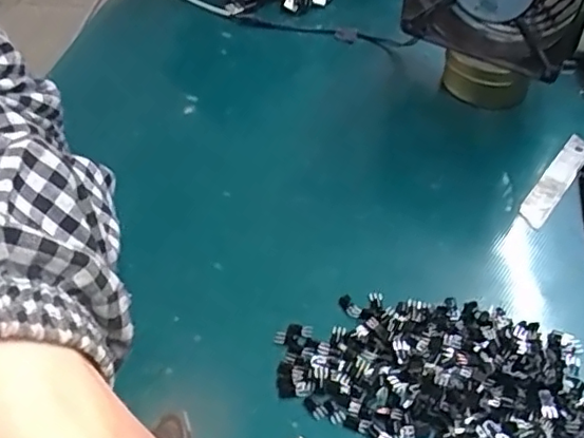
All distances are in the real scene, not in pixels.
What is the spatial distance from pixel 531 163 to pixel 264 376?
9.16 inches

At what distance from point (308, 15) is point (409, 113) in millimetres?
123

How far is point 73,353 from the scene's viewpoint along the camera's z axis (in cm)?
20.7

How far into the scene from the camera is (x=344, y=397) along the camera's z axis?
0.968 feet

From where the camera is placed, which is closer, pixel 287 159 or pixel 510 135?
pixel 510 135

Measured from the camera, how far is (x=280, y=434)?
28.9 cm

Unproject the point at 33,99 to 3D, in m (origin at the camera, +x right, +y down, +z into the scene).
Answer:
(-0.131, -0.060, 0.324)

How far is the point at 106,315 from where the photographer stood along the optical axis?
23.9 centimetres

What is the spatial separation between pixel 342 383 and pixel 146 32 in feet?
1.51

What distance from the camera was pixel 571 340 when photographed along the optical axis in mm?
309

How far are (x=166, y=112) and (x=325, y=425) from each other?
46.6 centimetres

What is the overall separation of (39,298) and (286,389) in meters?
0.13

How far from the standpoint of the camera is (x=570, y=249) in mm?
354

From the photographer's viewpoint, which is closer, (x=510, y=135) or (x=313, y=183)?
(x=510, y=135)

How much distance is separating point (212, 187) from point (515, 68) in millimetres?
377

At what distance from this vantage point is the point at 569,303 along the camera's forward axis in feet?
1.08

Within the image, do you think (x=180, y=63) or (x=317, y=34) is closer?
(x=317, y=34)

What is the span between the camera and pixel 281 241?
2.263 ft

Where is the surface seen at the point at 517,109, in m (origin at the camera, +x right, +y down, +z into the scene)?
(0.157, -0.076, 0.430)

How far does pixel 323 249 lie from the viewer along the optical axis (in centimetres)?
65.5

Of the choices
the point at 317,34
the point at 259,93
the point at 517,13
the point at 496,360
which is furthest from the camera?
the point at 259,93

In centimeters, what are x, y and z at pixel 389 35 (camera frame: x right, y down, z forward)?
(7.7, -14.6, 49.6)

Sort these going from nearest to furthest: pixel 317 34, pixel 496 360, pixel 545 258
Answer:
1. pixel 496 360
2. pixel 545 258
3. pixel 317 34
